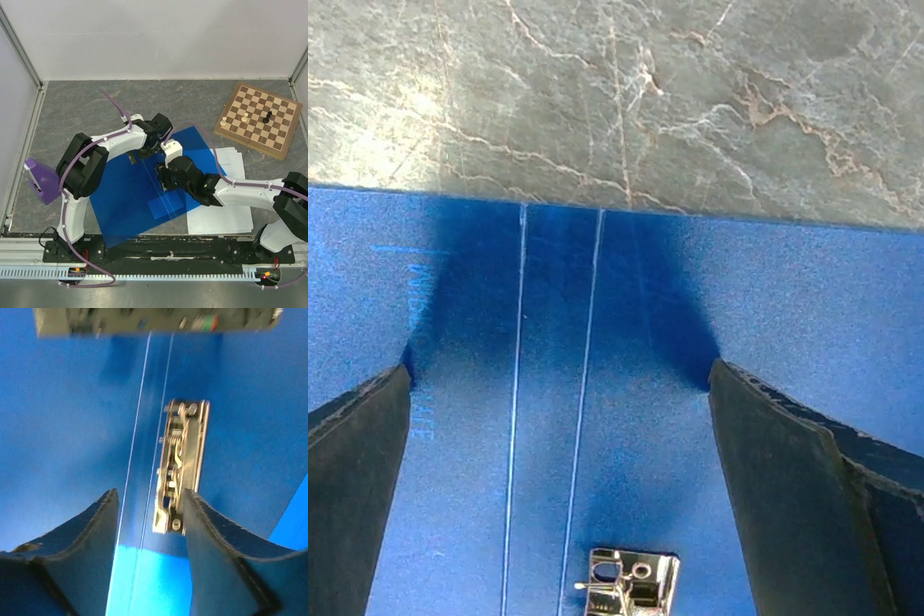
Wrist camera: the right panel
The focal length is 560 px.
Q1. Give me the fingertip distance to the clip at (629, 578). Answer in inches.
A1. about 2.7 inches

